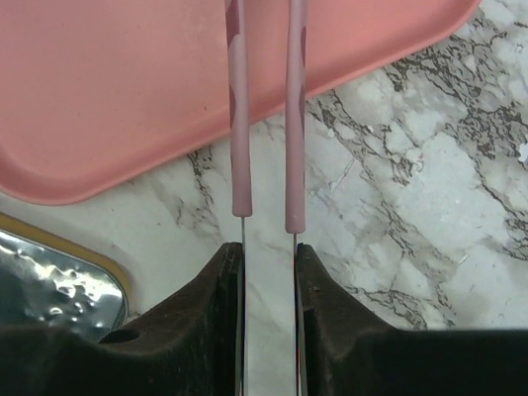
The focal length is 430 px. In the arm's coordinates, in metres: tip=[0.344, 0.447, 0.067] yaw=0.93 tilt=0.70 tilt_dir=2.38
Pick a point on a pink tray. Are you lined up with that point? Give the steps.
Pink tray: at (60, 49)
Spot straight below the gripper: (265, 221)
Error right in the image ≈ -0.079 m
Error up in the image ≈ 0.074 m
Image right, in the arm's axes = (cos(yaw), sin(yaw)) = (cos(0.93), sin(0.93)) = (0.598, 0.802)
Image up, in the arm's axes = (-sin(yaw), cos(yaw)) = (-0.802, 0.598)
Move = error right · image right + error up · image up = -0.079 · (0.598, 0.802) + 0.074 · (-0.802, 0.598) = (-0.107, -0.019) m
Target = tip + move = (0.344, 0.447) + (-0.107, -0.019) = (0.237, 0.428) m
Distance to move = √((-0.107)² + (-0.019)²) = 0.109 m
Lined up (within 0.02 m)? 0.109 ≥ 0.02, so no
